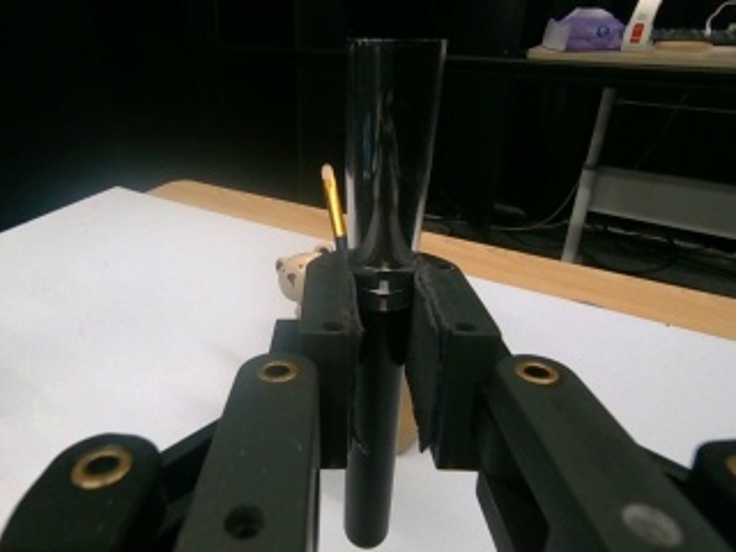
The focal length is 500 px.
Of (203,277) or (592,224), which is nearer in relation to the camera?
(203,277)

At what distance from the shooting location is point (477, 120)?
66.81 inches

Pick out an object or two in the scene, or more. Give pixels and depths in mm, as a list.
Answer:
- black brush (389, 231): 92 mm

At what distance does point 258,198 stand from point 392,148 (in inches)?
21.95

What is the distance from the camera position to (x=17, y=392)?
303 mm

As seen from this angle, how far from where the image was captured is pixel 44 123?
1003 millimetres

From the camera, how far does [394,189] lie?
8.9 cm

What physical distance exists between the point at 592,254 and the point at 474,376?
203.2 cm

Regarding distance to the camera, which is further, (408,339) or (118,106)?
(118,106)

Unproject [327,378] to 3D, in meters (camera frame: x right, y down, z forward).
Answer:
(-0.006, 0.015, 0.075)

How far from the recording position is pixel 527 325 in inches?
14.13

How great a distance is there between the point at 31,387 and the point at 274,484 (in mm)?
333

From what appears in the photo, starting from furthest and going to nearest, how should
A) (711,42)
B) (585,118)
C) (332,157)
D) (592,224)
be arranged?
1. (592,224)
2. (585,118)
3. (332,157)
4. (711,42)

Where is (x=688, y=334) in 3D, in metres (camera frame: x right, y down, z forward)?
(0.215, 0.039, 0.349)

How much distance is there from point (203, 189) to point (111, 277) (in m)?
0.257

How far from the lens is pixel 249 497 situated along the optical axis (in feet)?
0.159

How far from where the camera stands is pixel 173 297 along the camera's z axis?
39.5cm

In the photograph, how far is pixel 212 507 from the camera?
47mm
